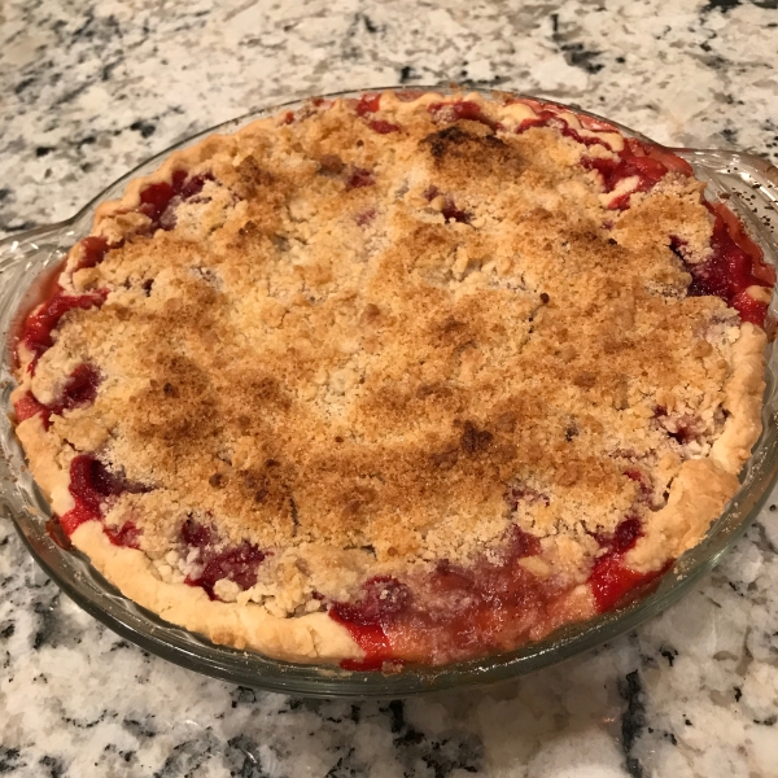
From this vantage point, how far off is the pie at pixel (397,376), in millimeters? 393mm from the camera.
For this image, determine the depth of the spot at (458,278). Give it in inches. Roughly 16.5in.
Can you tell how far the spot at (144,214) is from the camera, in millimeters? Somewhere near 449mm.
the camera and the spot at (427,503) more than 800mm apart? no
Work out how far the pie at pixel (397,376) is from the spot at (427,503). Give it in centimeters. I get 4.9cm.
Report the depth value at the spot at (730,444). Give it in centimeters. Maybe 36.4cm.
